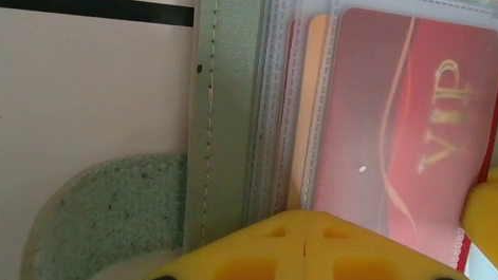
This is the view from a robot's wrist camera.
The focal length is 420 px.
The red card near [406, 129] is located 35 mm from the end effector's fingertips.
